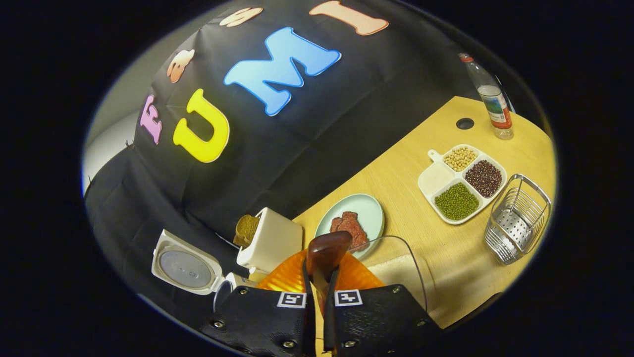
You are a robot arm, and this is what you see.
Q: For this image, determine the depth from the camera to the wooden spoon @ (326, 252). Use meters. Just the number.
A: 0.087
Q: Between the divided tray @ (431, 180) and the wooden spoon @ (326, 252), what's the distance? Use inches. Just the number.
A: 12.1
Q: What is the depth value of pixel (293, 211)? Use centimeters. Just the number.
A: 67.3
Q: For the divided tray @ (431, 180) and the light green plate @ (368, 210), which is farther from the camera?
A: light green plate
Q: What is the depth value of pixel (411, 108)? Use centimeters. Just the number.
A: 39.7
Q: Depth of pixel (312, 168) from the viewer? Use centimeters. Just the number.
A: 55.3
